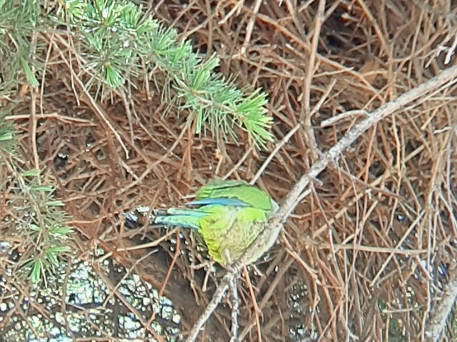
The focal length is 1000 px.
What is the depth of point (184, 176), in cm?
163.5
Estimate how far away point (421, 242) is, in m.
1.595
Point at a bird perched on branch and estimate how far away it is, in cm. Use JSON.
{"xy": [226, 218], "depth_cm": 146.4}
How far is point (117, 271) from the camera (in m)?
1.910
